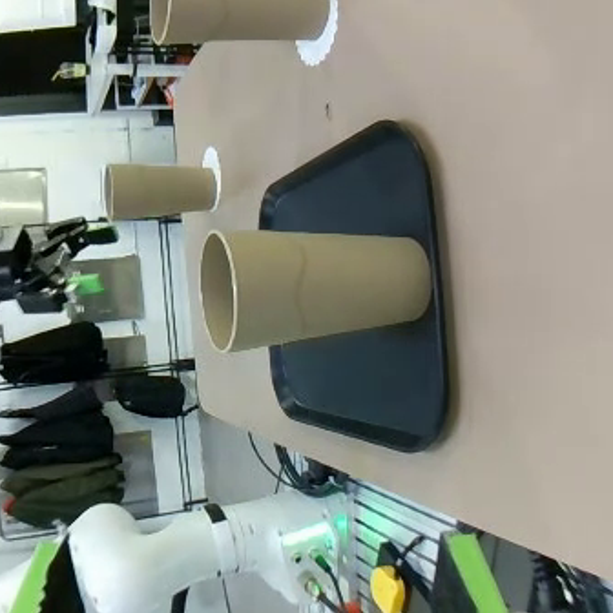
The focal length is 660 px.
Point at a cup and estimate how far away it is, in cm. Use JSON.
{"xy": [278, 287], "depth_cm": 42.9}
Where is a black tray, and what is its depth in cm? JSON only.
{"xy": [374, 384], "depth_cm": 58.1}
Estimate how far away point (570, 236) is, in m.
0.345
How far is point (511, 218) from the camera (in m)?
0.389
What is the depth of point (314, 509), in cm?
99.4
